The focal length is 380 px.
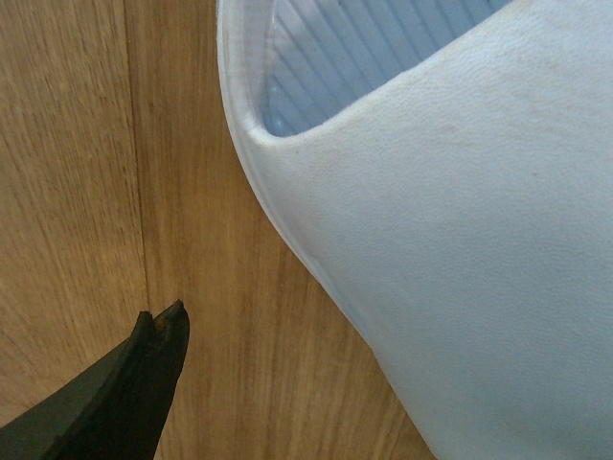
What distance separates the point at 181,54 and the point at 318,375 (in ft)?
0.40

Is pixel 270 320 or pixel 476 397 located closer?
pixel 476 397

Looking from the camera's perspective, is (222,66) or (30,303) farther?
(30,303)

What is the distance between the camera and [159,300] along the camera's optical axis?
0.14 meters

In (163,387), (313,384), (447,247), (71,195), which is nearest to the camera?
(447,247)

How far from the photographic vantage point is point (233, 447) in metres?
0.17

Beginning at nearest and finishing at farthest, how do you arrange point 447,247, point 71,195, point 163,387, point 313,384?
1. point 447,247
2. point 163,387
3. point 71,195
4. point 313,384

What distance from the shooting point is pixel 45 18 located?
4.01 inches

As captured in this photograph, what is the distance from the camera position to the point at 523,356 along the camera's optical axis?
0.07 metres

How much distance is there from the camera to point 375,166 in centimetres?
6.5

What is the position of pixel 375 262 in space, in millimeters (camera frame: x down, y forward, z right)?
(5, 73, 13)

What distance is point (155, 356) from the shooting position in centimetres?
8.2

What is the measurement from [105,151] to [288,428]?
0.13 metres

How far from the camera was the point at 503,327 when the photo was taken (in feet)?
0.22

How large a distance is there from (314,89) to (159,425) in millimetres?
82

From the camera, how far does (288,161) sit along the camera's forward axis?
74mm

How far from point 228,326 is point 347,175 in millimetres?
95

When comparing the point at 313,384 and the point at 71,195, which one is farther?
the point at 313,384

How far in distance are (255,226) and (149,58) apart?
5.6 cm

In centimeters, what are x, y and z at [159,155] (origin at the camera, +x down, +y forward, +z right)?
(-2.4, 11.6, -4.5)

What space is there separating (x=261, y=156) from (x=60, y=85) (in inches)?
2.89

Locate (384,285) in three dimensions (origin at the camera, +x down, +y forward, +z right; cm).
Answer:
(1.0, 7.5, 1.5)

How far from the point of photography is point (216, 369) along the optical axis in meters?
0.15
